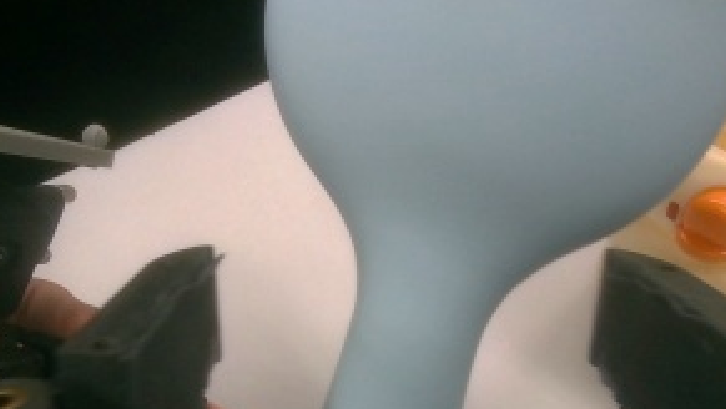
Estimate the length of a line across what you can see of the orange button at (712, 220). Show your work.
Real span ≈ 2.1 cm
Edges: (712, 188), (712, 260)
Span in the image = 260 − 188 = 72 px
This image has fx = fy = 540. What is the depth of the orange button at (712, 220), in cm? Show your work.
Depth = focal length × real span / span in the image = 540 × 2.1 / 72 = 15.8 cm
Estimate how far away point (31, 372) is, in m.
0.127
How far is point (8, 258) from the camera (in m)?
0.126
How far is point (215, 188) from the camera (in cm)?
35.8
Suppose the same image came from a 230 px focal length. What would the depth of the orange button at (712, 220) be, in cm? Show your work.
Depth = focal length × real span / span in the image = 230 × 2.1 / 72 = 6.7 cm
